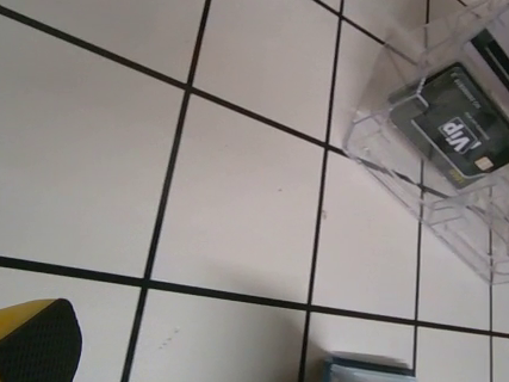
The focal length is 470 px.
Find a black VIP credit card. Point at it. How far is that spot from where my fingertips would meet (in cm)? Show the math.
Where the fingertips would meet: pixel (306, 322), depth ≈ 9.4 cm
Black VIP credit card: pixel (446, 117), depth ≈ 30.7 cm
Ahead = object depth - fingertip depth = 30.7 - 9.4 = 21.3 cm
Right of the fingertips ≈ 9.5 cm
Down from the fingertips ≈ -5.6 cm
Distance = sqrt(ahead^2 + right^2 + down^2) = sqrt(21.3^2 + 9.5^2 + (-5.6)^2) = 24.0 cm
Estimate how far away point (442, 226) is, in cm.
36.8
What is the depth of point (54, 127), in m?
0.203
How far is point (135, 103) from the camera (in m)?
0.229
